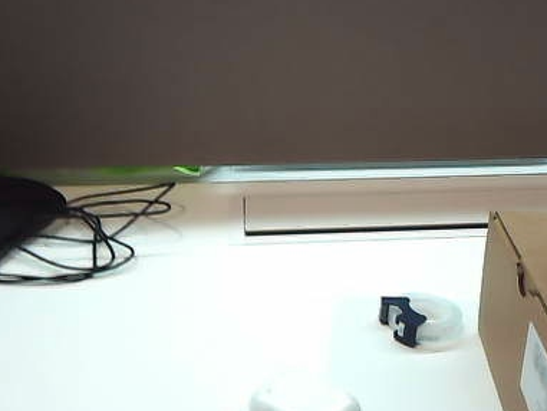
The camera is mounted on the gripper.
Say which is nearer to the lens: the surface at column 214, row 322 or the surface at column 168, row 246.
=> The surface at column 214, row 322
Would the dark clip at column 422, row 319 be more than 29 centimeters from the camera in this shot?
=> Yes
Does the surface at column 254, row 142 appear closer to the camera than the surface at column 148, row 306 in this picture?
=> No
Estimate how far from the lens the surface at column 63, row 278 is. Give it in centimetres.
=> 51.0 centimeters
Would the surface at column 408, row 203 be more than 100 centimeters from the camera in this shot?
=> No
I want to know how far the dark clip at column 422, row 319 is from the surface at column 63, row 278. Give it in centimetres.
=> 27.3 centimeters
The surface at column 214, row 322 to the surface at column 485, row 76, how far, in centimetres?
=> 40.5 centimeters
